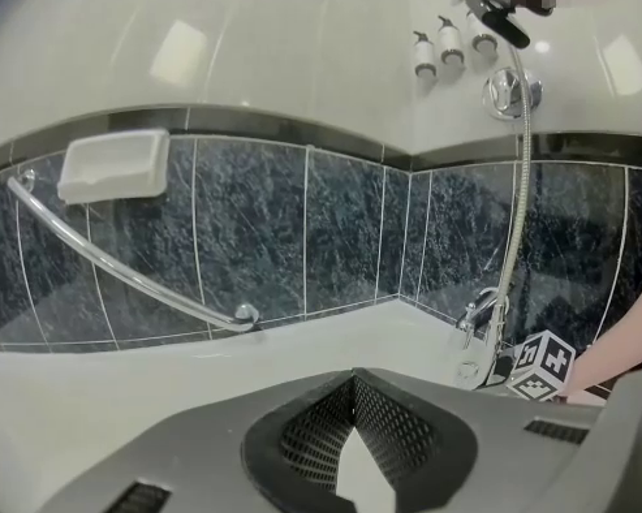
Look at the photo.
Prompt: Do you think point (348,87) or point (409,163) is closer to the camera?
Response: Point (348,87)

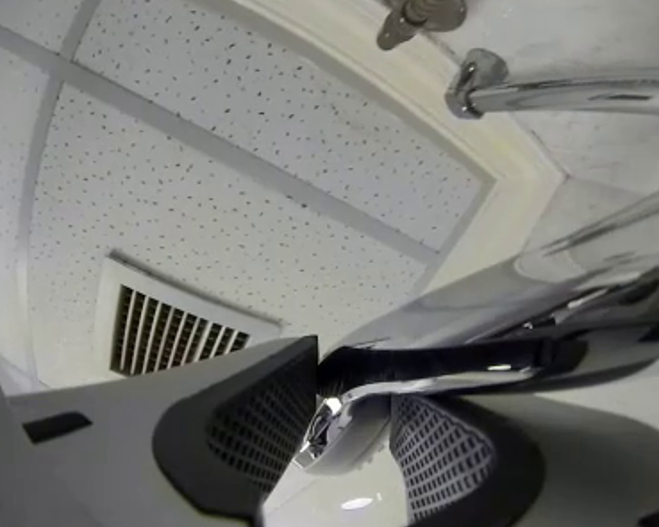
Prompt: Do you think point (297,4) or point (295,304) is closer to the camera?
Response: Point (297,4)

